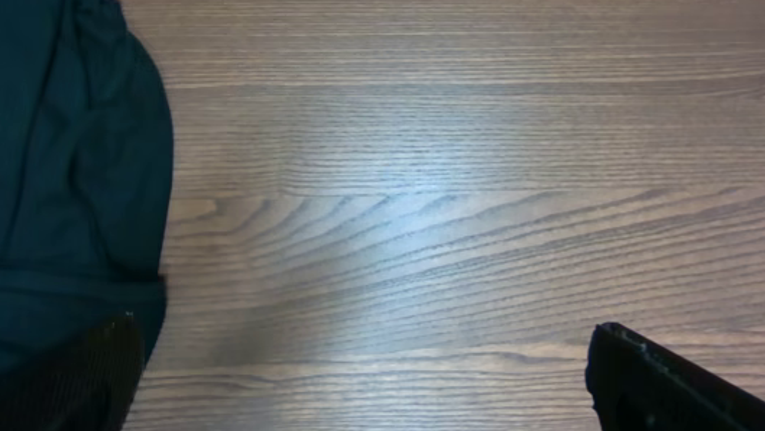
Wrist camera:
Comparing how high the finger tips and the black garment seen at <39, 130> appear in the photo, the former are lower.
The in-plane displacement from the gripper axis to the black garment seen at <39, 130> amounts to 22.3 cm to the left and 4.1 cm down.
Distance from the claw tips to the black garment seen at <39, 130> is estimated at 32.0 cm.
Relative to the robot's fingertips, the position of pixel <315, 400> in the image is lower.
